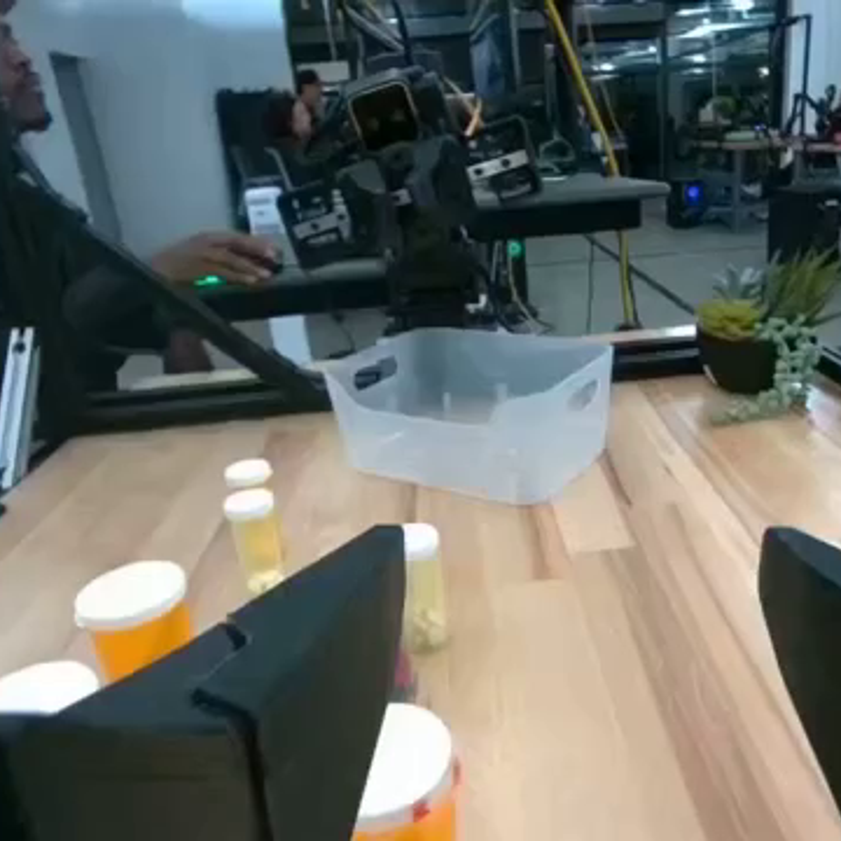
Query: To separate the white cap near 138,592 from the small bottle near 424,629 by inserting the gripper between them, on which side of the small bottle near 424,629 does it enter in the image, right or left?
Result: left
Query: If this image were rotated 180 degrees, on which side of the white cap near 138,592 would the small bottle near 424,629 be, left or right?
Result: left
